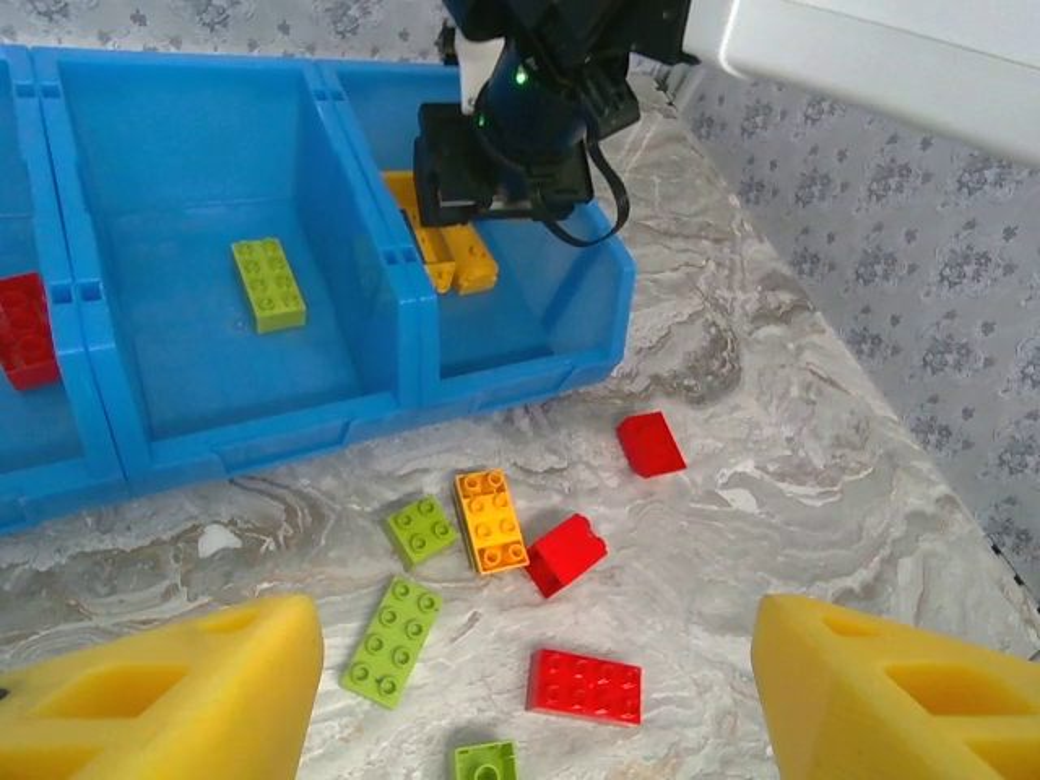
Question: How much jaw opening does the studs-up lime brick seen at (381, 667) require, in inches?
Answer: 1.2

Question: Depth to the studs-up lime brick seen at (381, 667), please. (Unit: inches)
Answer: 13.3

